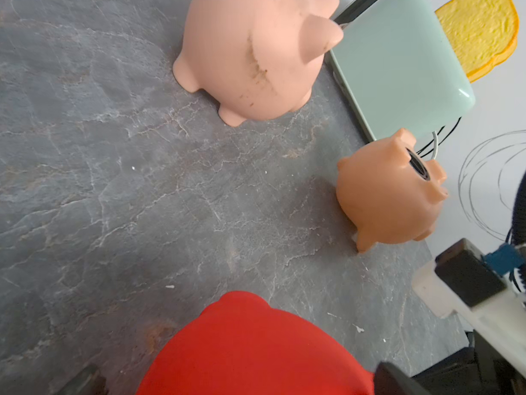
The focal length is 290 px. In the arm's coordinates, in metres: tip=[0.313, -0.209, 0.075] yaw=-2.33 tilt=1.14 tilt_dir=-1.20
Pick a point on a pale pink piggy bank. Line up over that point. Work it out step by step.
Pale pink piggy bank: pixel (261, 33)
Spot straight below the gripper: (139, 371)
Error right in the image ≈ 0.018 m
Error up in the image ≈ 0.186 m
Image right, in the arm's axes = (cos(yaw), sin(yaw)) = (cos(-2.33), sin(-2.33)) = (-0.688, -0.725)
Image up, in the arm's axes = (-sin(yaw), cos(yaw)) = (0.725, -0.688)
Move = error right × image right + error up × image up = 0.018 × (-0.688, -0.725) + 0.186 × (0.725, -0.688) = (0.122, -0.141) m
Target = tip + move = (0.313, -0.209) + (0.122, -0.141) = (0.435, -0.350) m
Distance to move = √(0.122² + (-0.141)²) = 0.186 m
Already lined up (within 0.02 m)? 0.186 ≥ 0.02, so no
